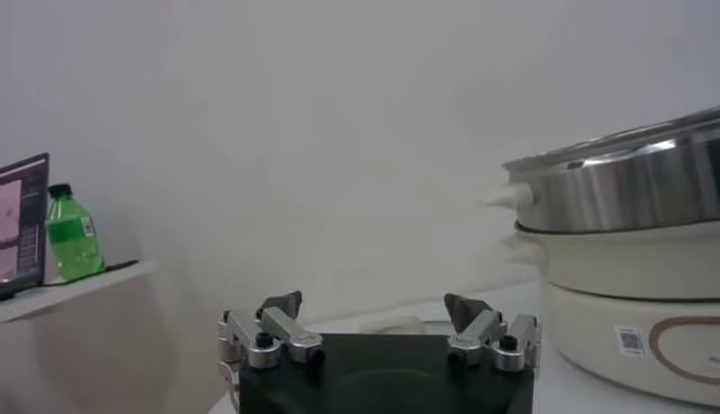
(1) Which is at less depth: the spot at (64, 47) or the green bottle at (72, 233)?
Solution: the green bottle at (72, 233)
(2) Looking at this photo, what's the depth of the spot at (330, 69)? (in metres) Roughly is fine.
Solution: 0.69 m
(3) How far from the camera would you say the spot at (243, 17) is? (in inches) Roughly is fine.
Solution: 28 in
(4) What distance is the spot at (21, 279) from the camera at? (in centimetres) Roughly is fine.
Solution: 66 cm
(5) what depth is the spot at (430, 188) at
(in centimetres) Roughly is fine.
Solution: 68 cm
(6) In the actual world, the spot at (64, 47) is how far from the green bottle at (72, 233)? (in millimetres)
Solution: 444 mm
